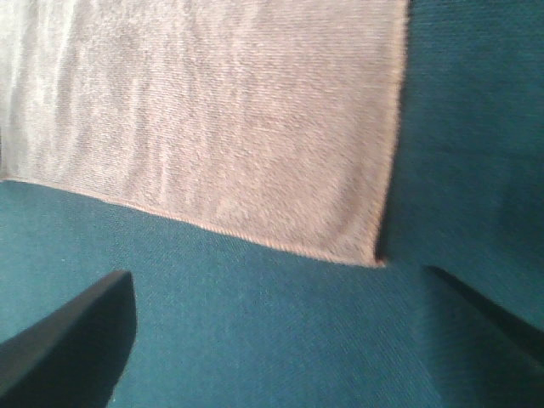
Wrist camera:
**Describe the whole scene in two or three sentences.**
A light pinkish-beige cloth with a stitched edge lies flat on a dark teal fabric surface, with one of its corners in view. Two dark, blurry gripper fingers reach in from the lower left and lower right.

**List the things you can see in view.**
A pinkish-beige cloth, a dark teal fabric surface and two dark gripper fingers.

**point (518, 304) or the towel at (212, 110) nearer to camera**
point (518, 304)

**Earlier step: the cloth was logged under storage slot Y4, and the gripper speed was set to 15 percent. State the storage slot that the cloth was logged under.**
Slot Y4

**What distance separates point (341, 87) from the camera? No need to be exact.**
approx. 7 in

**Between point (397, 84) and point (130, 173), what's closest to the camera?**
point (397, 84)

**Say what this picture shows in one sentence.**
The picture shows the corner of a pale pinkish cloth on a dark teal surface, with two dark gripper fingers at the lower edges.

